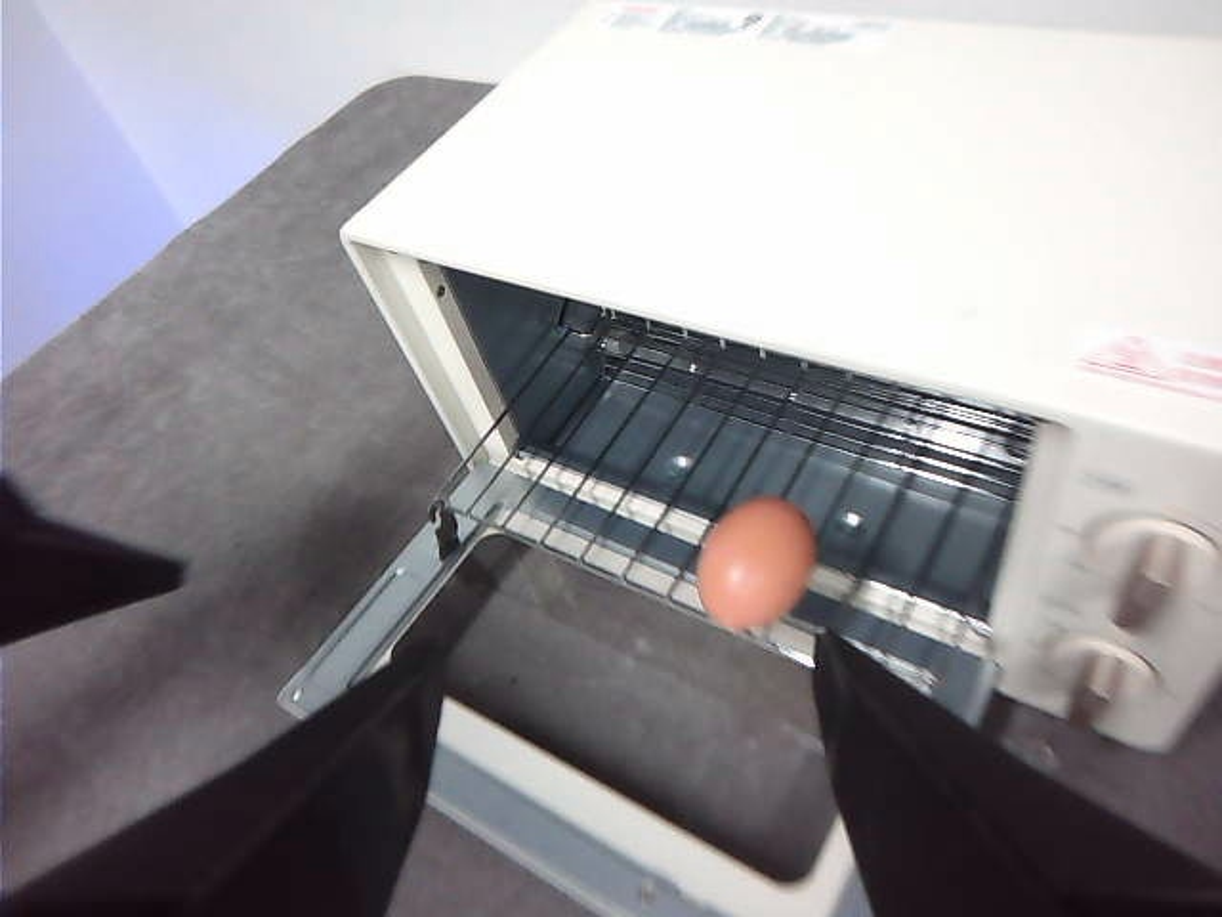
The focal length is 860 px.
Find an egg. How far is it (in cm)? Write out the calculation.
Pixel: (757, 554)
Opposite edges: (730, 628), (779, 500)
Span in the image = √((779 - 730)² + (628 - 500)²) = 137 px
Physical span ≈ 5.6 cm
Distance = focal length · physical span / span in the image = 860 · 5.6 / 137 = 35.2 cm
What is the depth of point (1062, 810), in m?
0.076
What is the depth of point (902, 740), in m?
0.089
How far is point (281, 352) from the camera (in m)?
0.661
